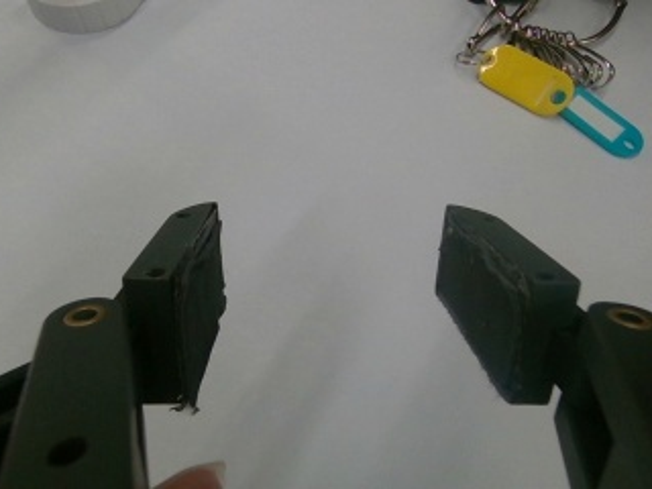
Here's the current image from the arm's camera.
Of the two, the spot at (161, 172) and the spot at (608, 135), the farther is the spot at (608, 135).
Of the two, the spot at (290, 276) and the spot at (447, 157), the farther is the spot at (447, 157).
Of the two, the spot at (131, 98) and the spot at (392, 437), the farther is the spot at (131, 98).
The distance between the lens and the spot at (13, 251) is 17.0 centimetres.
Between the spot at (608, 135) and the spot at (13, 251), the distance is 27.5 centimetres.
